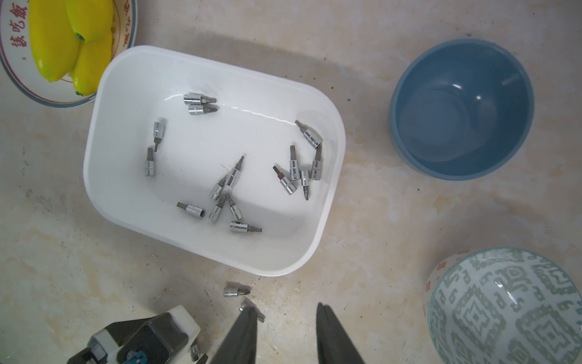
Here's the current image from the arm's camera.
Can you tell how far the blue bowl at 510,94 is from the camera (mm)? 185 mm
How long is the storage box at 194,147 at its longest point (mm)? 242 mm
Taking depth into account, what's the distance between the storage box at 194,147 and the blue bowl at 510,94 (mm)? 329 mm
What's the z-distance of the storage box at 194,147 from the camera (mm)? 258 mm
